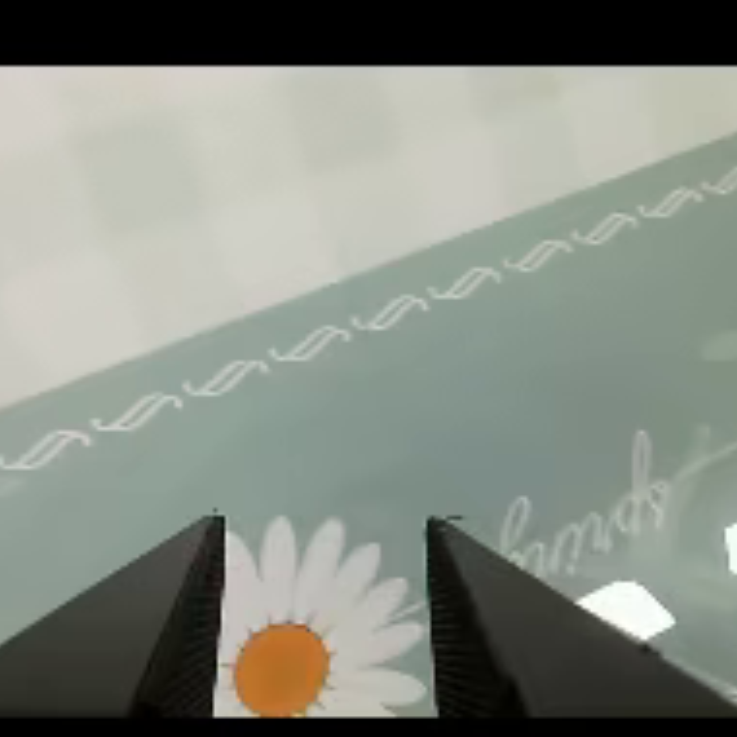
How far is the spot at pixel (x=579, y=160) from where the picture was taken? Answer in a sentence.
In camera coordinates, the spot at pixel (x=579, y=160) has a depth of 390 mm.
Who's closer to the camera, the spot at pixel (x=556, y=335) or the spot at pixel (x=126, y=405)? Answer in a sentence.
In the comparison between the spot at pixel (x=556, y=335) and the spot at pixel (x=126, y=405), the closer to the camera is the spot at pixel (x=126, y=405).
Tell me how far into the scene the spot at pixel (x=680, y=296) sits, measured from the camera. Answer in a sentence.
In this image, the depth of the spot at pixel (x=680, y=296) is roughly 412 mm.
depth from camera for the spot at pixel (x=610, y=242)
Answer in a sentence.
The range from the camera to the spot at pixel (x=610, y=242) is 397 mm.
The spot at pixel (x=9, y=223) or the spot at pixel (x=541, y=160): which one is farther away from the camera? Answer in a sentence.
In terms of distance to the camera, between the spot at pixel (x=9, y=223) and the spot at pixel (x=541, y=160) the larger belongs to the spot at pixel (x=541, y=160).
